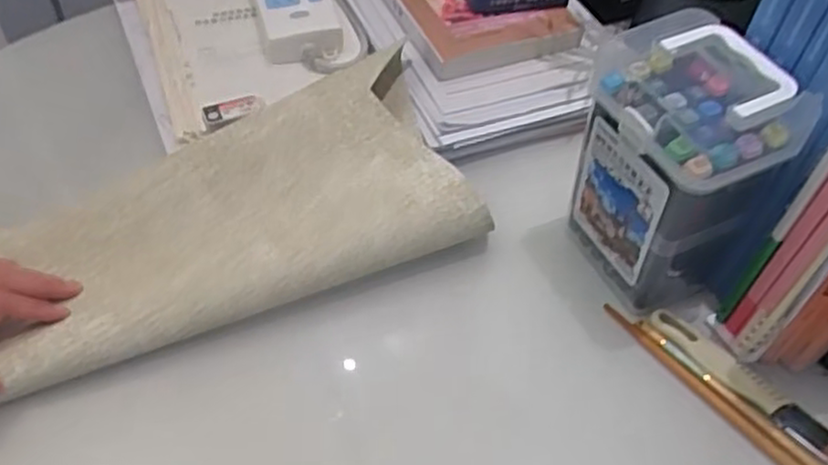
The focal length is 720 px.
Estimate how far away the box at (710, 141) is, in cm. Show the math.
Edges: (746, 40), (587, 250)
Real size ~ 18.5 cm
Size in pixels = sqrt((746 - 587)**2 + (250 - 40)**2) = 263 px
Depth = focal length * real size / size in pixels = 720 * 18.5 / 263 = 50.6 cm
